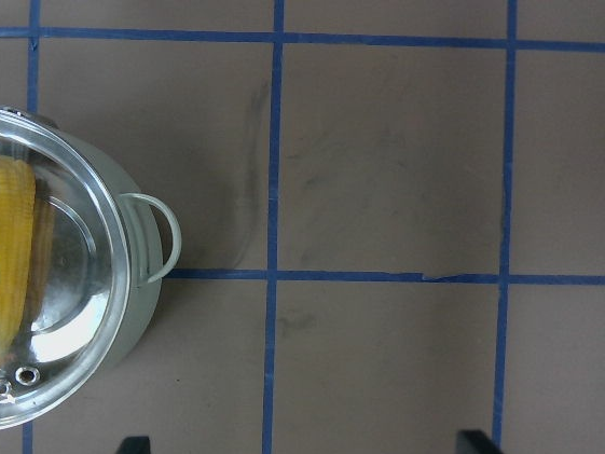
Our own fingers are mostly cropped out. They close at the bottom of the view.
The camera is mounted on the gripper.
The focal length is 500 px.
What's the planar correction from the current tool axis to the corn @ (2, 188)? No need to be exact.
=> Move the gripper 22 cm left and 9 cm up.
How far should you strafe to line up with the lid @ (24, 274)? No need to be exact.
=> Close to 21 cm left.
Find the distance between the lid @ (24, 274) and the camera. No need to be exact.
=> Estimated at 40 cm.
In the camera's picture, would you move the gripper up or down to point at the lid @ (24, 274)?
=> Up, in the camera frame.
